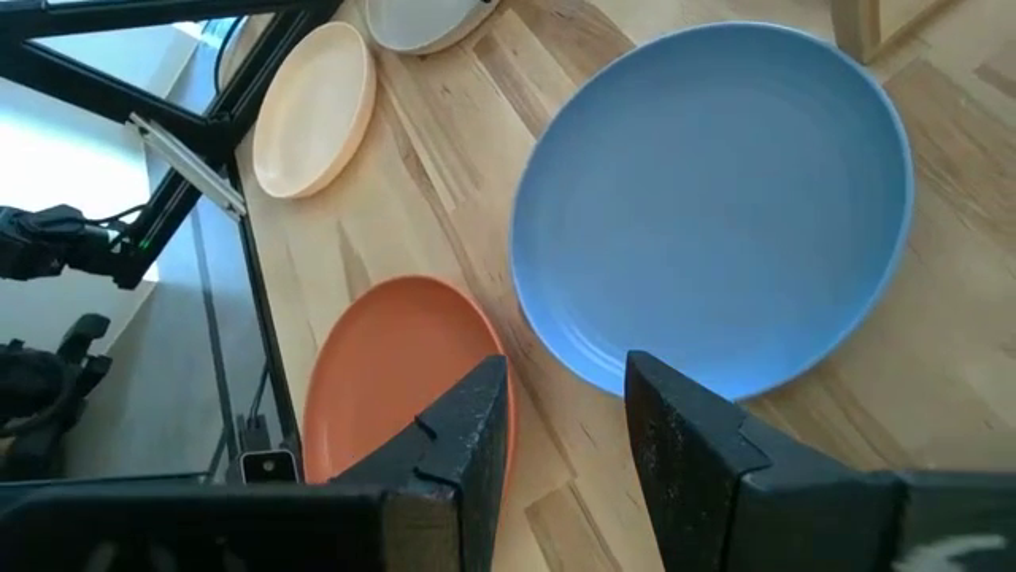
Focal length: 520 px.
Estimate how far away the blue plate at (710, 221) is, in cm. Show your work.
Physical size ~ 19.5 cm
Opposite edges: (516, 199), (908, 220)
Apparent size = sqrt((908 - 516)**2 + (220 - 199)**2) = 393 px
Distance = focal length * physical size / apparent size = 520 * 19.5 / 393 = 25.8 cm
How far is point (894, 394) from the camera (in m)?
0.219
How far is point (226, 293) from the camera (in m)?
2.362
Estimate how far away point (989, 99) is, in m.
0.221
